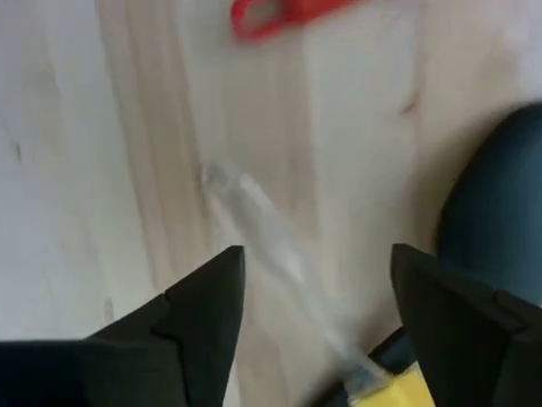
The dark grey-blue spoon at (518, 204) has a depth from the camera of 13.2 cm.
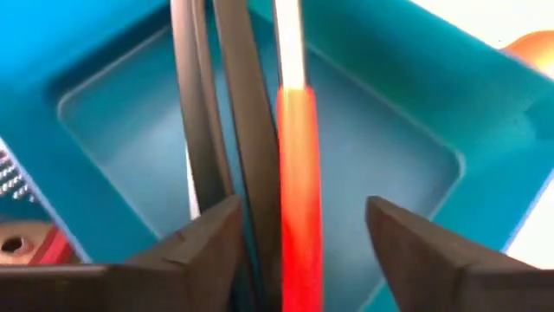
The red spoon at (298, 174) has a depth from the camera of 11.6 cm.
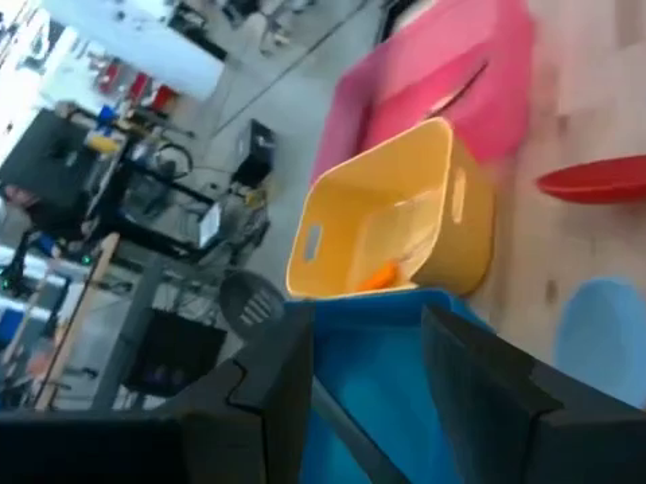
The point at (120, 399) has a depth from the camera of 274.1 cm.
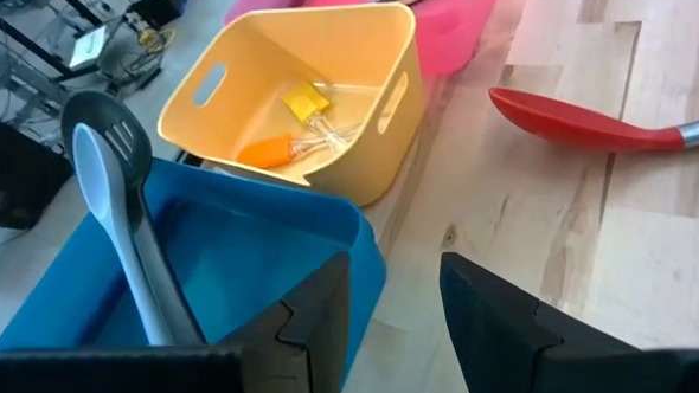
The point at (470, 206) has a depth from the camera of 25.9 cm.
